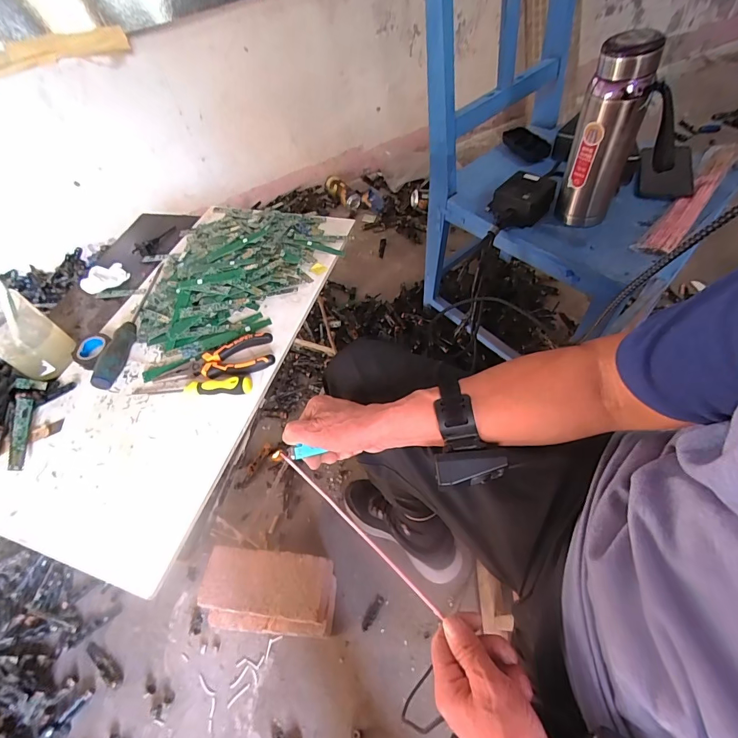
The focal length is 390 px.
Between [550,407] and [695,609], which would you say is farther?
[550,407]

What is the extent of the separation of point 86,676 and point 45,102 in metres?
1.248

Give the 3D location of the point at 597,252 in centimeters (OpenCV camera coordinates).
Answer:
(33.3, -16.9, 57.4)

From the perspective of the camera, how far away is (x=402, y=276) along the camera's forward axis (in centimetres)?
116.6

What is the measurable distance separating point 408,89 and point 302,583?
4.100ft

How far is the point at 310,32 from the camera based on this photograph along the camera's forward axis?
0.938m

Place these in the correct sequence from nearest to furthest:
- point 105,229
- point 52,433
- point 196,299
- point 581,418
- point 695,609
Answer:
point 695,609 < point 581,418 < point 52,433 < point 196,299 < point 105,229

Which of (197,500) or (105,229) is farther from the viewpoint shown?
(105,229)

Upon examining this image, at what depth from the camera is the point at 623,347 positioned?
0.323 metres

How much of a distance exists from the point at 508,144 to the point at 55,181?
3.833 feet

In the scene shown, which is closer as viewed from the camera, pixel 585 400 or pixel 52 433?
pixel 585 400

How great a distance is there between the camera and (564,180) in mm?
598

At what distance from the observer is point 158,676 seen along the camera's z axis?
0.692 metres

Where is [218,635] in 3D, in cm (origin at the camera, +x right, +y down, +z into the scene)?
(-27.5, 48.6, 72.0)

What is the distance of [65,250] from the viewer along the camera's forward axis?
1199 mm

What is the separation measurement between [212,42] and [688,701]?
1335 mm

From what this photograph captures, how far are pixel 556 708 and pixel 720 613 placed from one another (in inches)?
6.39

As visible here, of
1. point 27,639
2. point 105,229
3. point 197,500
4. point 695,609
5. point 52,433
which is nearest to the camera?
point 695,609

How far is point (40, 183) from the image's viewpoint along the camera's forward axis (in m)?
1.064

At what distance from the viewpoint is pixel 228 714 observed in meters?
0.658

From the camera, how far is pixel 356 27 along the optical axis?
3.106 feet

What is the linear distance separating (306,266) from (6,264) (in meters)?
1.133

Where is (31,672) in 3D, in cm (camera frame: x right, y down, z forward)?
(-58.4, 52.6, 68.2)
